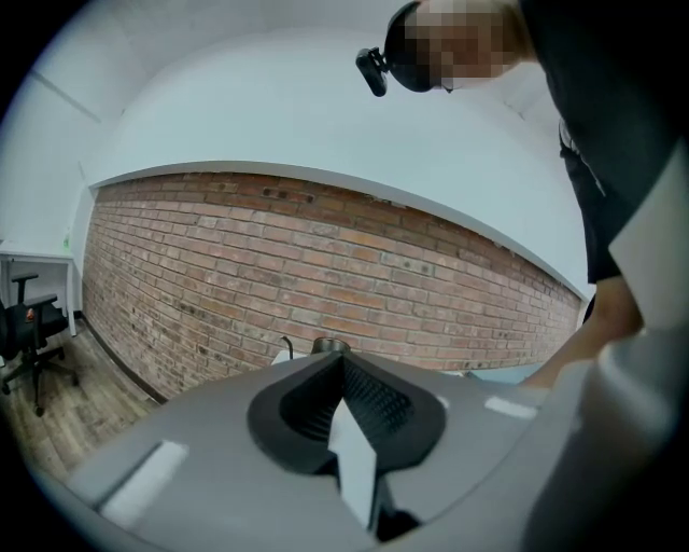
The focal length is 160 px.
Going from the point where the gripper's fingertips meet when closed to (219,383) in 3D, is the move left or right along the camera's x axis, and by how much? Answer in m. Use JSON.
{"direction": "left", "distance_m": 0.062}

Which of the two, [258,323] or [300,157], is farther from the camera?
[258,323]

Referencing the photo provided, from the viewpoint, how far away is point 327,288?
615mm

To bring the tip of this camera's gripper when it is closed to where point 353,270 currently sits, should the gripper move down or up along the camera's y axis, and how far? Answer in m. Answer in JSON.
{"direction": "up", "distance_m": 0.072}

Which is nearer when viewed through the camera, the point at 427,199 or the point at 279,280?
the point at 427,199

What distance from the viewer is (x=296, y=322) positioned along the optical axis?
606 millimetres

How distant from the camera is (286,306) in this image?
1.985ft

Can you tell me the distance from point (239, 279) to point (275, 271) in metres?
0.159

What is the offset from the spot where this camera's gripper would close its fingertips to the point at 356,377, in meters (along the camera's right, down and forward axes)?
(0.000, 0.008, -0.022)

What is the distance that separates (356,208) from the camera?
0.626 metres

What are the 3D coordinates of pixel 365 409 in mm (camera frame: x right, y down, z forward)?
(13, 79, 80)

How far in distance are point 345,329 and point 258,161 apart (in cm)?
69.8

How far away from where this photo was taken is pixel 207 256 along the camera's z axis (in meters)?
0.586

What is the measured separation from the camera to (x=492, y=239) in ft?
2.013

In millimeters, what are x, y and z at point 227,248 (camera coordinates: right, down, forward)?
(-482, -111, 593)

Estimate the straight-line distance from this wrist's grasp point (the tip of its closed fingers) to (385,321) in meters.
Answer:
0.557

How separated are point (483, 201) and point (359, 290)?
0.643 meters

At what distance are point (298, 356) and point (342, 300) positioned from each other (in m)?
0.281

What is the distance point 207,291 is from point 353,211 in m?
0.708

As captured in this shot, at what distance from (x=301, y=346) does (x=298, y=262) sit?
332 millimetres

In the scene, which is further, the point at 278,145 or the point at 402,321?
the point at 402,321

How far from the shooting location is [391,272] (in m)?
0.631

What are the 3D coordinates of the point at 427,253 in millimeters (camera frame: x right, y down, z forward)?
(357, -89, 642)

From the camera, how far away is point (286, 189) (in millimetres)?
610

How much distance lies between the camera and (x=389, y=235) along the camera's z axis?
63.3cm
